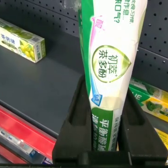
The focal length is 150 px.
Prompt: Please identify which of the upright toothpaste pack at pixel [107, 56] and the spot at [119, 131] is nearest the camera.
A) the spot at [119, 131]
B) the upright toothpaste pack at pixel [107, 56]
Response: B) the upright toothpaste pack at pixel [107, 56]

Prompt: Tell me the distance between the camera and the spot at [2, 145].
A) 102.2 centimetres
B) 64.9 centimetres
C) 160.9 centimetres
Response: B) 64.9 centimetres

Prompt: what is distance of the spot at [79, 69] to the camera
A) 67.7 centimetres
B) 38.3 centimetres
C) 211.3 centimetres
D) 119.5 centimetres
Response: B) 38.3 centimetres

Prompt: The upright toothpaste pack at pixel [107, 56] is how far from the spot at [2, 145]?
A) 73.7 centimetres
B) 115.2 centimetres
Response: A) 73.7 centimetres

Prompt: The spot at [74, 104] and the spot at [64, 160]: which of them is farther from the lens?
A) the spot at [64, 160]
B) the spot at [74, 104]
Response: B) the spot at [74, 104]

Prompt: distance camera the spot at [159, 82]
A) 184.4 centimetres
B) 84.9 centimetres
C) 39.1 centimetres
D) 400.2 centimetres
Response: C) 39.1 centimetres

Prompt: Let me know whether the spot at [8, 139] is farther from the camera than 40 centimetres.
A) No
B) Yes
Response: B) Yes

